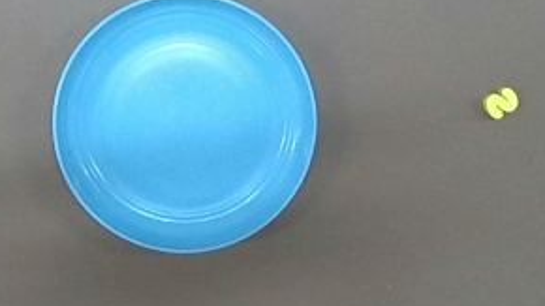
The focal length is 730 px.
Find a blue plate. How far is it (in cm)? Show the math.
Pixel: (186, 117)
Endpoints: (93, 30), (277, 215)
Size in pixels = √((277 − 93)² + (215 − 30)²) = 261 px
True size ≈ 19.7 cm
Depth = focal length × true size ÷ size in pixels = 730 × 19.7 ÷ 261 = 55.1 cm
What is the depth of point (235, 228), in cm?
55.5
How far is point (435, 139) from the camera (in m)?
0.570
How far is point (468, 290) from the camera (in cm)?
57.9
